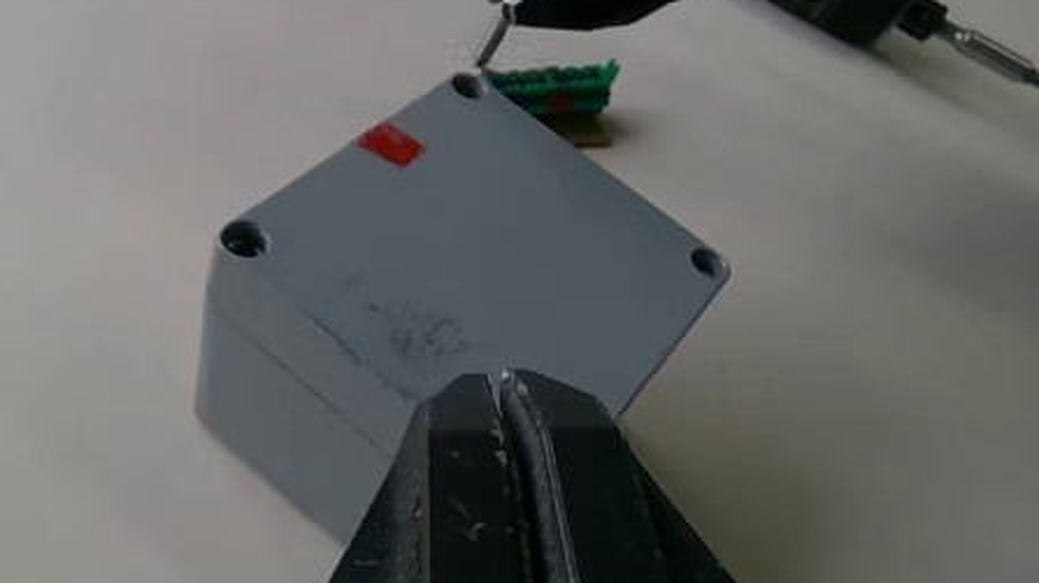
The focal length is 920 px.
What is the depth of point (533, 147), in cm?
18.6
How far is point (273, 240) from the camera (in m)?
0.16
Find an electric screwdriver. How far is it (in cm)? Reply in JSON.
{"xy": [928, 24], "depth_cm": 35.0}
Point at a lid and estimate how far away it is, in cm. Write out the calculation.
Position in the image: (468, 233)
Edges: (326, 163), (619, 410)
Size in pixels = √((619 − 326)² + (410 − 163)²) = 383 px
True size ≈ 6.9 cm
Depth = focal length × true size ÷ size in pixels = 920 × 6.9 ÷ 383 = 16.6 cm
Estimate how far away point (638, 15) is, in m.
0.18
